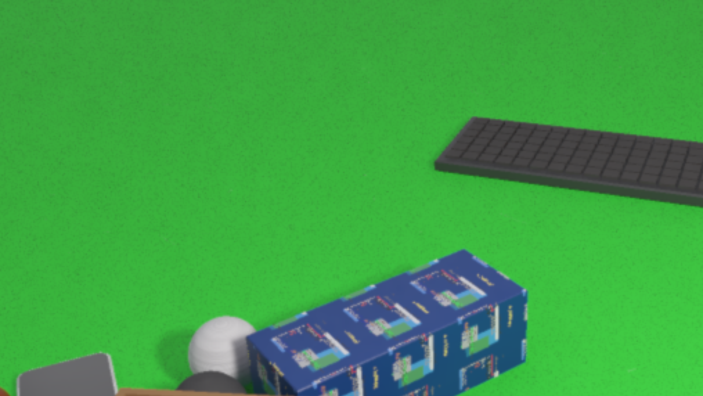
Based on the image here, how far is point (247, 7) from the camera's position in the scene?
165.1 cm

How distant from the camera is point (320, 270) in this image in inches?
34.17

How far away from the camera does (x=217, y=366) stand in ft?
2.26

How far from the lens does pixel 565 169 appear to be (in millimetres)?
985

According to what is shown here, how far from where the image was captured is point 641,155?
39.18 inches

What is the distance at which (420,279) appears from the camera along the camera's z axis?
71.9 cm

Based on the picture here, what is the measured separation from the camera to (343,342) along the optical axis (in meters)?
0.65
